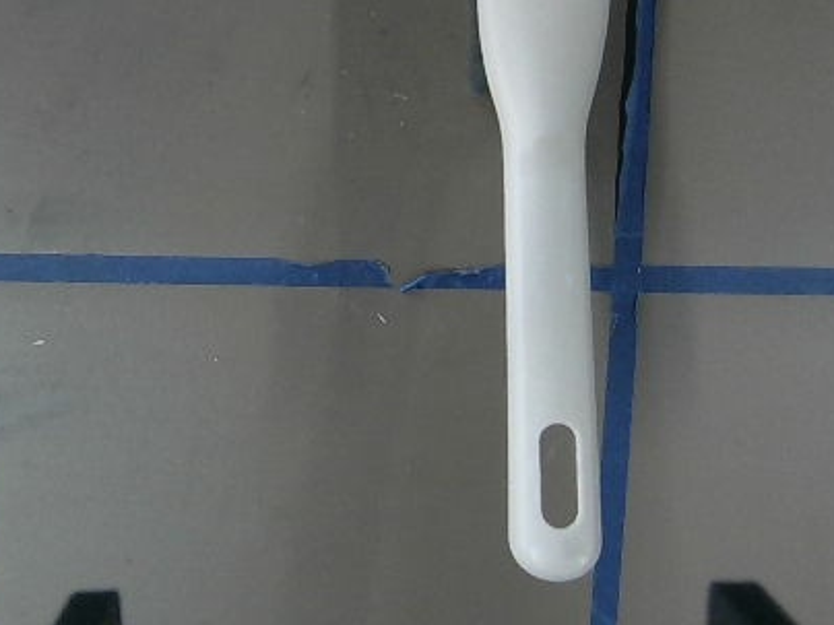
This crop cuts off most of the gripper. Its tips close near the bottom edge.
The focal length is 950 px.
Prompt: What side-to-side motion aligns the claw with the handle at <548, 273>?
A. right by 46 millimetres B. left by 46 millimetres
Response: A. right by 46 millimetres

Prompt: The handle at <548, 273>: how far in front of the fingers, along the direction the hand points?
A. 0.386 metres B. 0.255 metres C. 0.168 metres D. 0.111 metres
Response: D. 0.111 metres

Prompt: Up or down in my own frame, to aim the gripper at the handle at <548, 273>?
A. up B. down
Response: A. up

